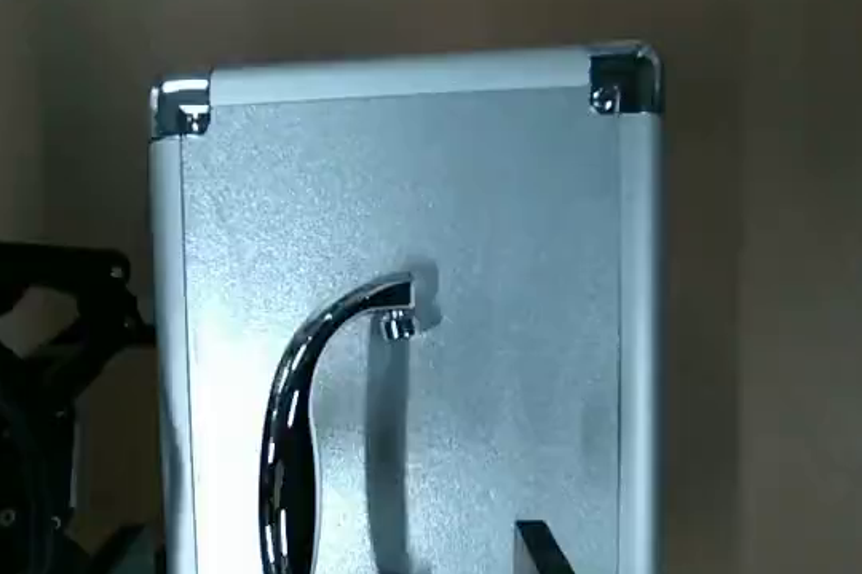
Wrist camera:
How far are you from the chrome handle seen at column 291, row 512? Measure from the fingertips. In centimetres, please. approximately 1.3 cm
